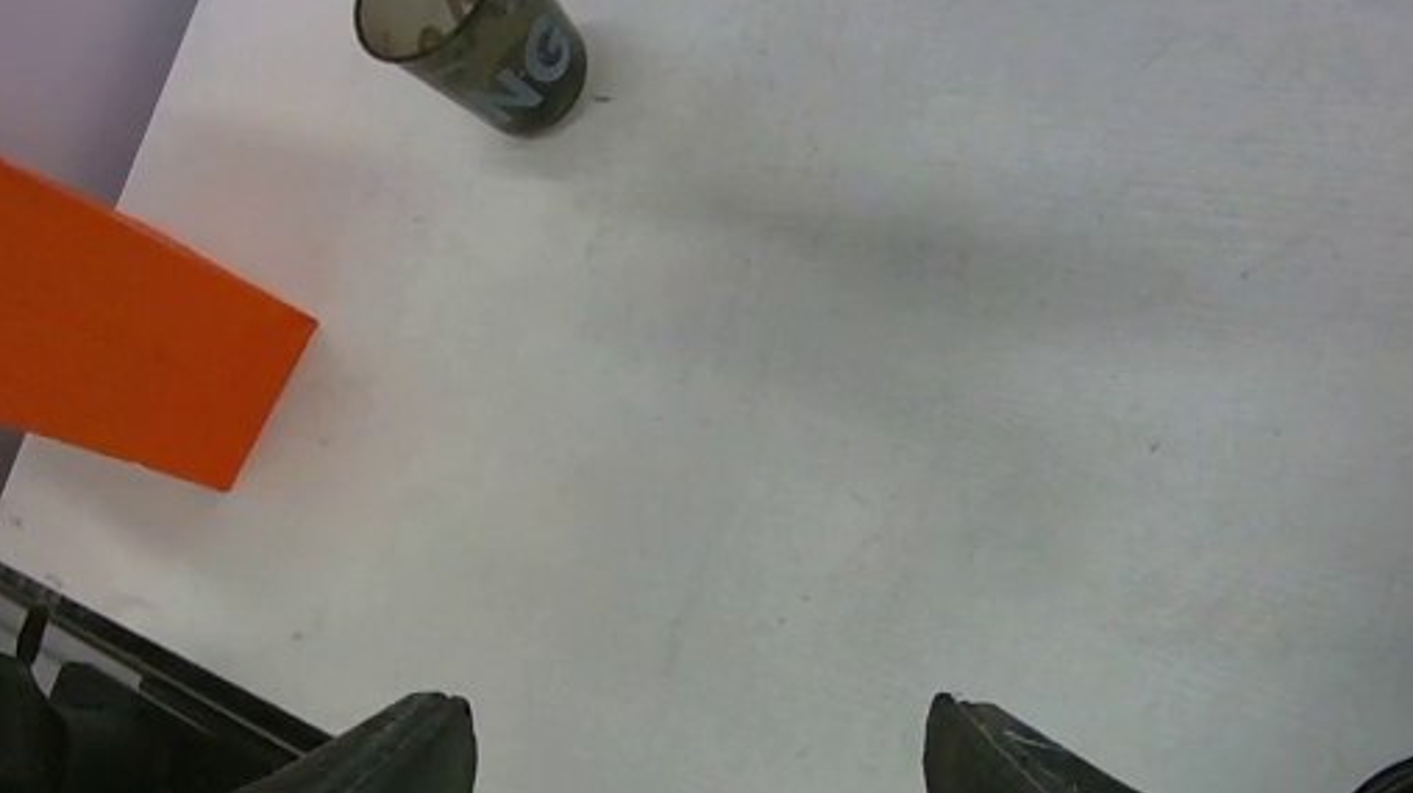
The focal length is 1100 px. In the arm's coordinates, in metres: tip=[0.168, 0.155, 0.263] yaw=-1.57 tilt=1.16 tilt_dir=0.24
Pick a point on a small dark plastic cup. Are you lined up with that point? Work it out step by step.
Small dark plastic cup: at (479, 31)
Spot straight below the gripper: (1053, 735)
Offset right in the picture ≈ -0.212 m
Offset up in the picture ≈ 0.306 m
Picture right, in the arm's axes = (cos(yaw), sin(yaw)) = (cos(-1.57), sin(-1.57)) = (0.001, -1.000)
Picture up, in the arm's axes = (-sin(yaw), cos(yaw)) = (1.000, 0.001)
Move = offset right · picture right + offset up · picture up = -0.212 · (0.001, -1.000) + 0.306 · (1.000, 0.001) = (0.306, 0.212) m
Goal = tip + move = (0.168, 0.155) + (0.306, 0.212) = (0.474, 0.367) m
Length of the move = √(0.306² + 0.212²) = 0.372 m
Lined up (within 0.02 m)? 0.372 ≥ 0.02, so no
